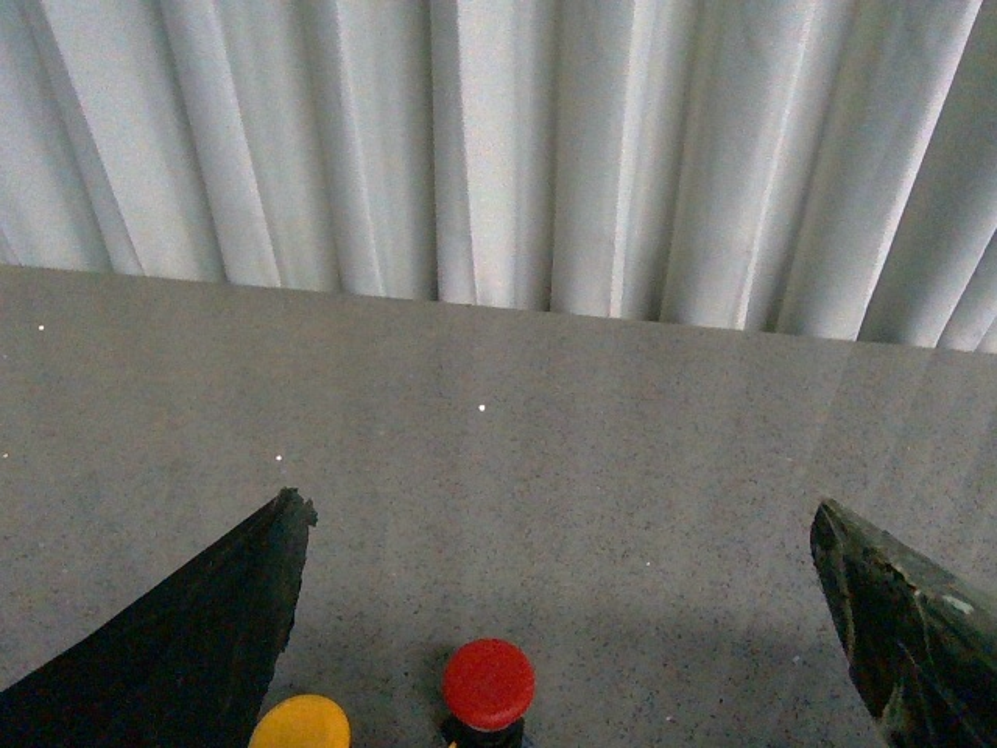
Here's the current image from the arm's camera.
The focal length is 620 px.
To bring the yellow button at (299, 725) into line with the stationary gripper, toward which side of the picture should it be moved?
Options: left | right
right

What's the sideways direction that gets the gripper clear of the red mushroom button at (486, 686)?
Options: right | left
right

